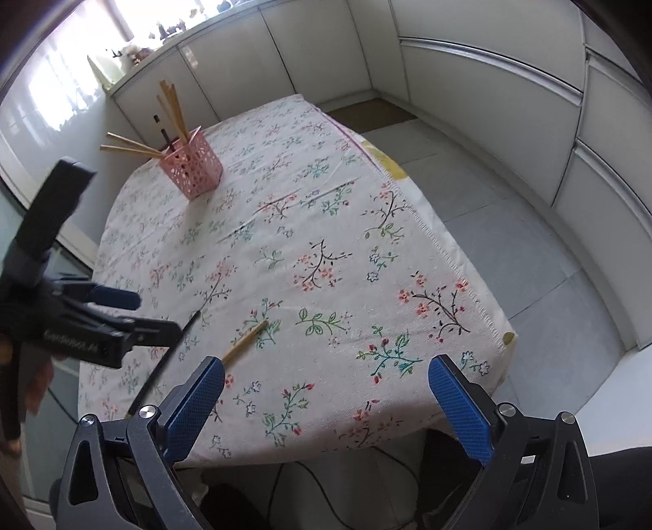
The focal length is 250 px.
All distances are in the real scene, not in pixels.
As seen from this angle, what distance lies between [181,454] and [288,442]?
11.2 centimetres

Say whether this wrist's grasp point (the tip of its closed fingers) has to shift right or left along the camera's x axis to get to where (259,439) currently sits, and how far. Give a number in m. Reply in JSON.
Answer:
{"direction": "left", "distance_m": 0.052}

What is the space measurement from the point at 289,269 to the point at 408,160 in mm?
740

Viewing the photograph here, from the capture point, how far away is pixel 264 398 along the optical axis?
0.175 meters

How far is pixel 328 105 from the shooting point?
1.086 m

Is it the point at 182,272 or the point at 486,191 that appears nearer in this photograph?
the point at 182,272

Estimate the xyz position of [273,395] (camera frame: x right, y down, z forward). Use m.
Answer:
(-0.041, 0.082, 0.174)

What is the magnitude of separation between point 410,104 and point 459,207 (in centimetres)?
65.2

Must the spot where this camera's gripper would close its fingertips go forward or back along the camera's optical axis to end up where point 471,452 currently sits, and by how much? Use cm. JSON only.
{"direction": "back", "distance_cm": 6.9}

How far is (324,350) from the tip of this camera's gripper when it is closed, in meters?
0.054

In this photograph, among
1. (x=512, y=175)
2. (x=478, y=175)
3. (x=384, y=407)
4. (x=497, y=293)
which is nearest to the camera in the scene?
(x=384, y=407)

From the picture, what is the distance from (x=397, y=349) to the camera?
165 mm

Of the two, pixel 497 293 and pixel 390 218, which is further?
pixel 497 293

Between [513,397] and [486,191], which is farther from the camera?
[486,191]

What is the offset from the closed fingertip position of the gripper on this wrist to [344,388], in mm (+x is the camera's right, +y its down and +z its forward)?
(11, 33, 33)

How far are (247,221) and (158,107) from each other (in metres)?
1.158

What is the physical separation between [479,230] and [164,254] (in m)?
0.692

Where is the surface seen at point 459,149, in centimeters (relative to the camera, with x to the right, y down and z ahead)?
(49.0, -50.7, 73.0)

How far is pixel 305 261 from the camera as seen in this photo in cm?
23.2

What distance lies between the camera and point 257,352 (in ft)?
0.649

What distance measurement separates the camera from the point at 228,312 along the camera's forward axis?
22.9 cm

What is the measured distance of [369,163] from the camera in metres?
0.276

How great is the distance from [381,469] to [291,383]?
0.362 metres

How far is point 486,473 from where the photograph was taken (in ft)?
0.127

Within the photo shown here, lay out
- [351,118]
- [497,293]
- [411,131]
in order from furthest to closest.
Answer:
1. [351,118]
2. [411,131]
3. [497,293]

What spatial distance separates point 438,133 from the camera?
807 mm

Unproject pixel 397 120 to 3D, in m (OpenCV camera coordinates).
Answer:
(0.321, -0.758, 0.925)
